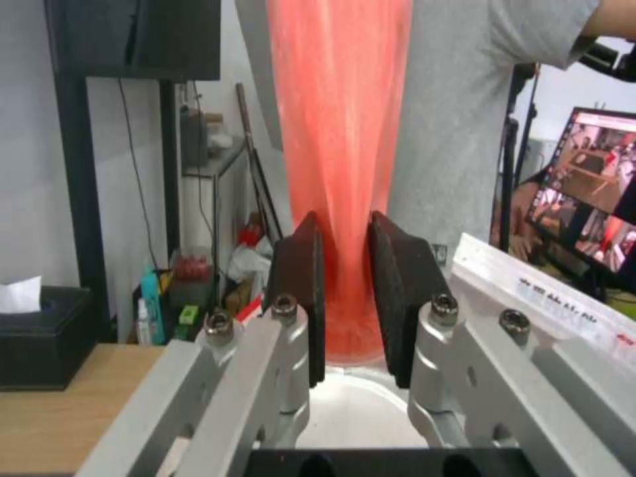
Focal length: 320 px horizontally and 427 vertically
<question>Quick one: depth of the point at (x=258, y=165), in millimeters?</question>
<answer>2469 mm</answer>
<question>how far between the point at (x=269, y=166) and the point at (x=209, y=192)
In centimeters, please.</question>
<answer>118.7 cm</answer>
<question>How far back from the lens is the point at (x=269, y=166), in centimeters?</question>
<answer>279.1 cm</answer>
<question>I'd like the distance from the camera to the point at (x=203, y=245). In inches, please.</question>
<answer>66.7 in</answer>
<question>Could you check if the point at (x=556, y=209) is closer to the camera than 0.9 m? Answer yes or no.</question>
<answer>No</answer>
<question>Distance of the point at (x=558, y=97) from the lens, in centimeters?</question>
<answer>251.9 cm</answer>
